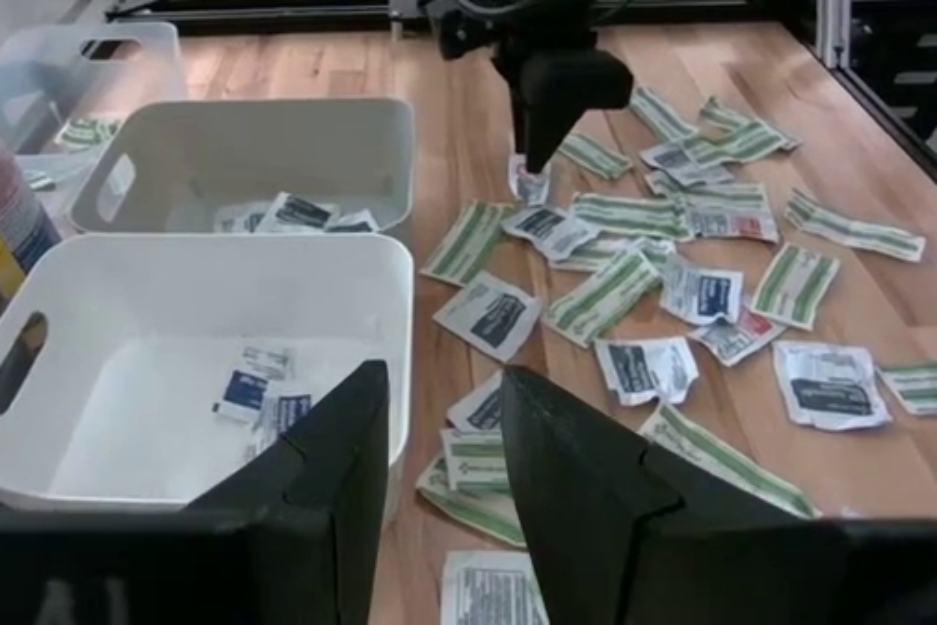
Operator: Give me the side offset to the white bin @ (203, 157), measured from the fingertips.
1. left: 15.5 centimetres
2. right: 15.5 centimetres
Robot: 1
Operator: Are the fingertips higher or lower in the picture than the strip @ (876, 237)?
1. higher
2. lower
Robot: 2
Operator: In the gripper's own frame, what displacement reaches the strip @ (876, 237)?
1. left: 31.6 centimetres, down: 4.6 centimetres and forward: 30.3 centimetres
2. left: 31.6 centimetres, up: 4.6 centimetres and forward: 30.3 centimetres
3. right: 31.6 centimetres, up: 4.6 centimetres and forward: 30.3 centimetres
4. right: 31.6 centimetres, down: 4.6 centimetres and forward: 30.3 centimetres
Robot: 4
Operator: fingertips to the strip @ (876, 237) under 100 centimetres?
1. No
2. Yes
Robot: 2
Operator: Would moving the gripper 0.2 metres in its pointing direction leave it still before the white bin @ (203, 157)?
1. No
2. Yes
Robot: 2
